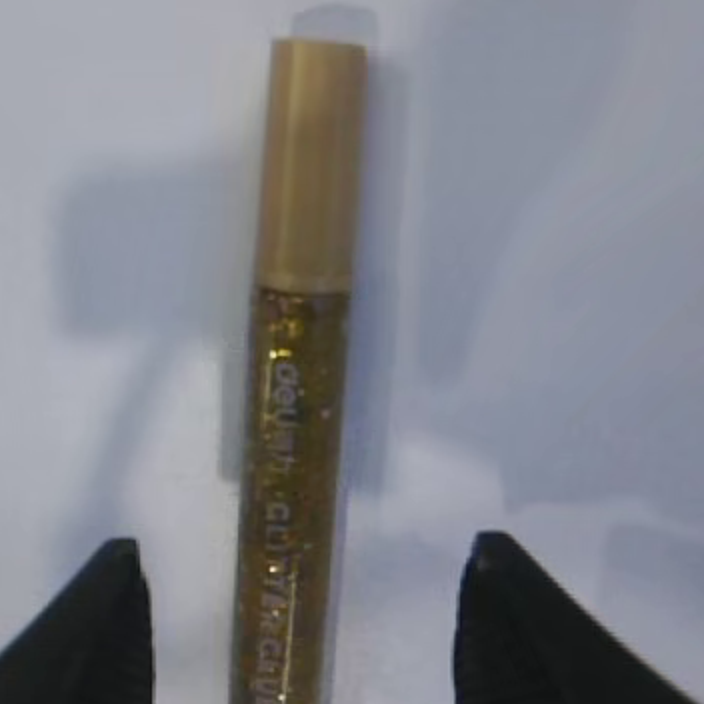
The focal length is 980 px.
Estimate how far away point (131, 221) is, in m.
0.147
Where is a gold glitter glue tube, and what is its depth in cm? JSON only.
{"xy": [295, 519], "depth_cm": 13.7}
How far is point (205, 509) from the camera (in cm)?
15.7
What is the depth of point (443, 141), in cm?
13.8
